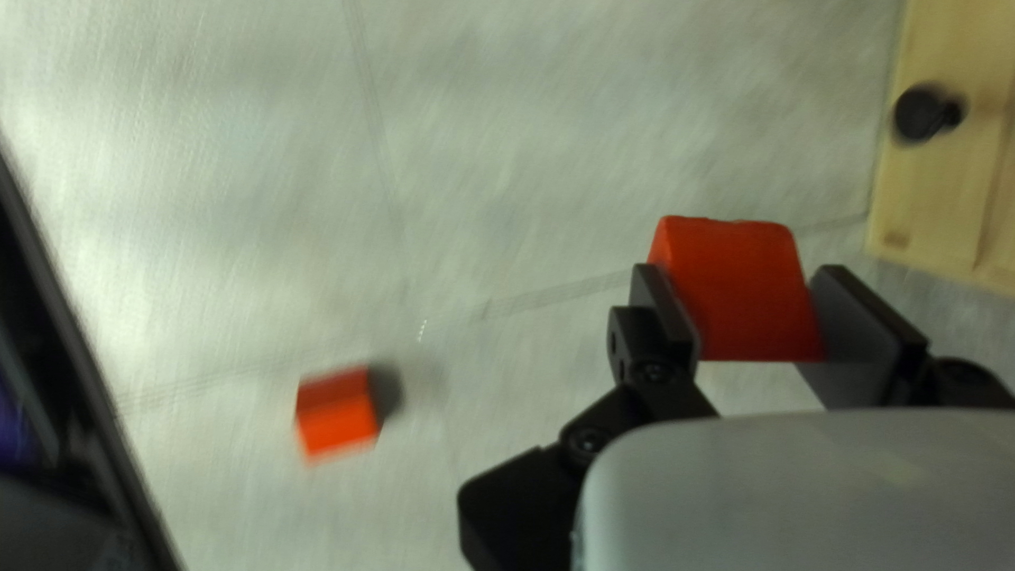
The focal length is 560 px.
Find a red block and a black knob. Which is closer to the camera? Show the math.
Red block: pixel (735, 269), depth ≈ 15.4 cm
Black knob: pixel (926, 113), depth ≈ 28.8 cm
Depths: 15.4 < 28.8
Closer to the camera: red block
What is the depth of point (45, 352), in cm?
28.9
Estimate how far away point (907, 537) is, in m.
0.06
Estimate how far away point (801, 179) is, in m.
0.35
